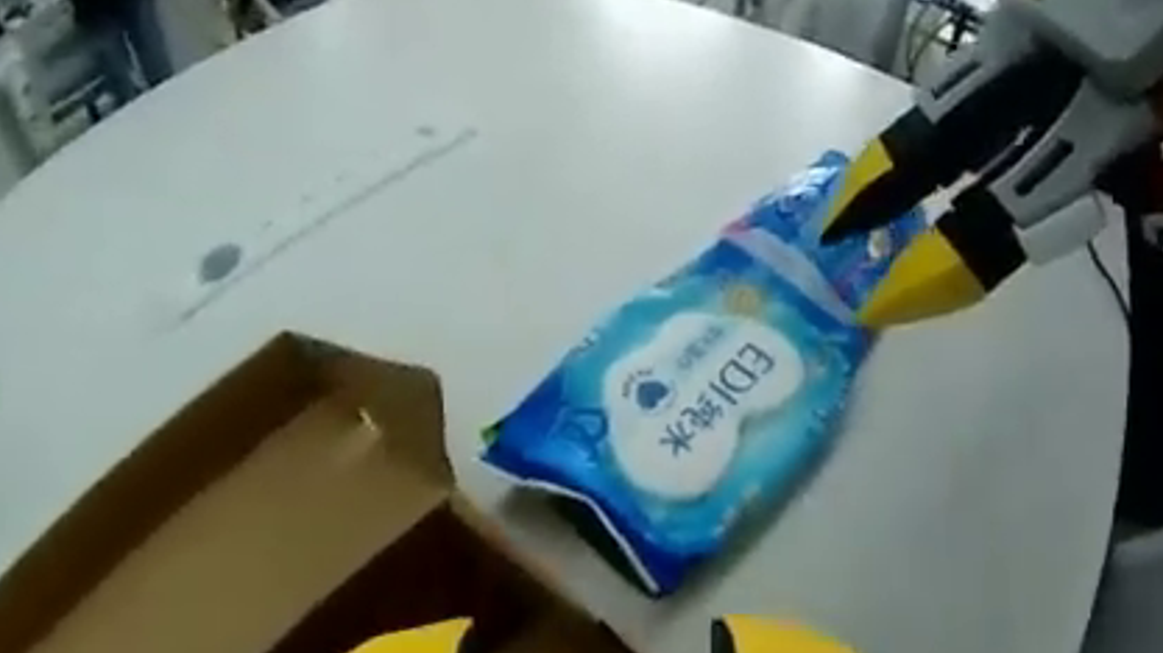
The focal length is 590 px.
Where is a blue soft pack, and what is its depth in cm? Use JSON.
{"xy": [693, 408], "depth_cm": 26.5}
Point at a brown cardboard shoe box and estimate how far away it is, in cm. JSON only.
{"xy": [288, 523], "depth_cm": 19.4}
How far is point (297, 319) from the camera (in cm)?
34.0
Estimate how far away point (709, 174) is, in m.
0.44
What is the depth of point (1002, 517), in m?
0.26
